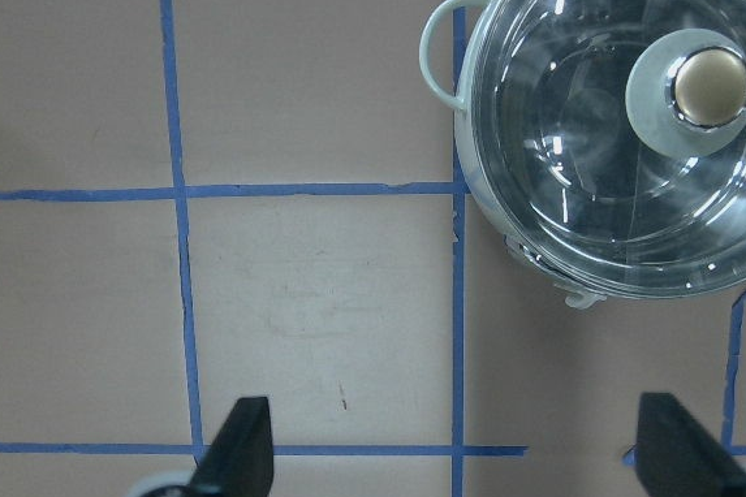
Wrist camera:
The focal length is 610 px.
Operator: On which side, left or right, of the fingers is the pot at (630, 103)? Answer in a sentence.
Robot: To center on the pot at (630, 103), the arm must translate right.
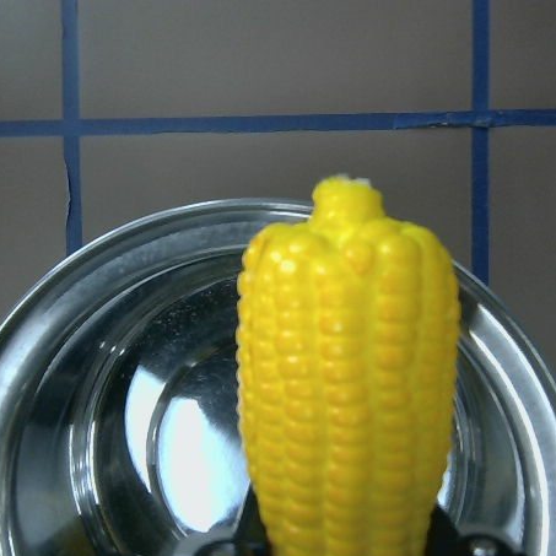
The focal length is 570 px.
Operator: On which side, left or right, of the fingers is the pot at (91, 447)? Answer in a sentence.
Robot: To center on the pot at (91, 447), the arm must translate left.
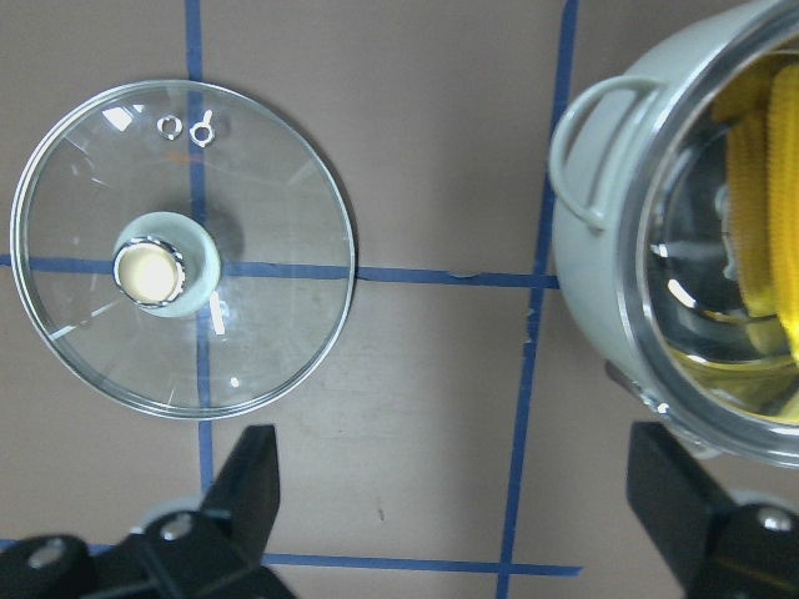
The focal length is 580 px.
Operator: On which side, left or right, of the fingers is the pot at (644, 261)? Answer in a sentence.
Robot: To center on the pot at (644, 261), the arm must translate right.
